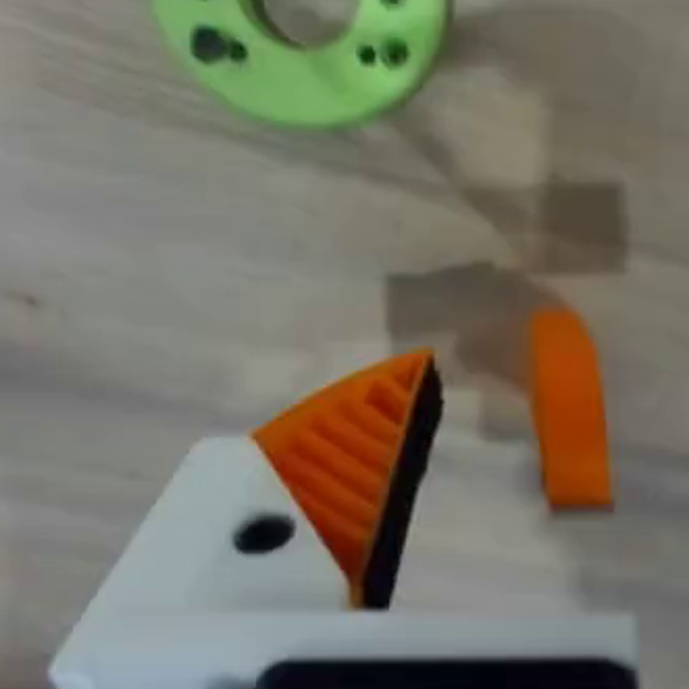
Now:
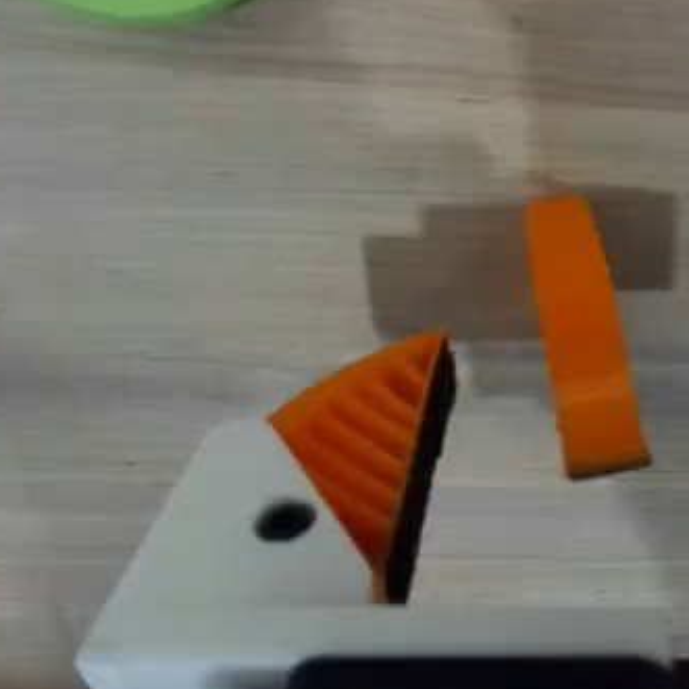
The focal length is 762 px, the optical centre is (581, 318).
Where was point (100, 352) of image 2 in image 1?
[144, 372]
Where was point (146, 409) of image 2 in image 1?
[166, 428]
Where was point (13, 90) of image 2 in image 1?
[150, 150]
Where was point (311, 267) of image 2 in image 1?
[345, 331]
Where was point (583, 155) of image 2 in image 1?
[583, 281]
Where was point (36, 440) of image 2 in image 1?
[57, 440]
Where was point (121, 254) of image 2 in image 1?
[191, 293]
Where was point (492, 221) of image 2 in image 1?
[500, 320]
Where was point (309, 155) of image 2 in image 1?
[369, 242]
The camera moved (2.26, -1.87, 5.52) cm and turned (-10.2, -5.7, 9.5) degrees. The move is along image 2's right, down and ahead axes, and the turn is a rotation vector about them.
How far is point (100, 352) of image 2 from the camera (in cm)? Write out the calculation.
Same point in image 1: (144, 372)
Lens distortion: small
Corrected for the turn = (144, 372) rotated by (10.2, 5.7, -9.5) degrees = (244, 299)
Parallax in x = 244 - 100 = 144 px
Pixels from centre = 244 - 581 = -337 px
Depth = (focal length * move right - pixels from centre * move ahead) / parallax = (762 * 2.26 - (-337) * 5.52) / 144 = (1722.12 - (-1860.24)) / 144 = 3582.36 / 144 = 24.9 cm
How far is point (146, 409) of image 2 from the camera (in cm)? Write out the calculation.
Same point in image 1: (166, 428)
Lens distortion: small
Corrected for the turn = (166, 428) rotated by (10.2, 5.7, -9.5) degrees = (276, 347)
Parallax in x = 276 - 146 = 130 px
Pixels from centre = 276 - 581 = -305 px
Depth = (focal length * move right - pixels from centre * move ahead) / parallax = (762 * 2.26 - (-305) * 5.52) / 130 = (1722.12 - (-1683.6)) / 130 = 3405.72 / 130 = 26.2 cm
